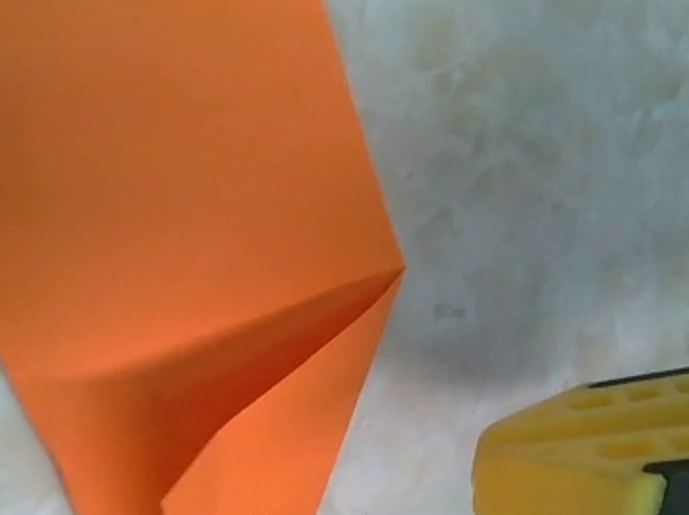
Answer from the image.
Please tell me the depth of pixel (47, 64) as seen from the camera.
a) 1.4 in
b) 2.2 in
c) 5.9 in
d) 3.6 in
c) 5.9 in

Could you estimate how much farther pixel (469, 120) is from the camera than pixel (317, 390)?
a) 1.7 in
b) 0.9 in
a) 1.7 in

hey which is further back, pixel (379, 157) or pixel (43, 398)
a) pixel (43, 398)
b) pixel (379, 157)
b) pixel (379, 157)

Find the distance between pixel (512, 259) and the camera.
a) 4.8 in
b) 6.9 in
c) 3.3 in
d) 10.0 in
d) 10.0 in

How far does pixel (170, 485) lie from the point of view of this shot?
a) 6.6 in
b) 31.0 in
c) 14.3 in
a) 6.6 in

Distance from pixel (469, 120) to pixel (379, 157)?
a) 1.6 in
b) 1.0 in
a) 1.6 in

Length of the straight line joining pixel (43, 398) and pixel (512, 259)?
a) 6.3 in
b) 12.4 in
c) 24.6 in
a) 6.3 in

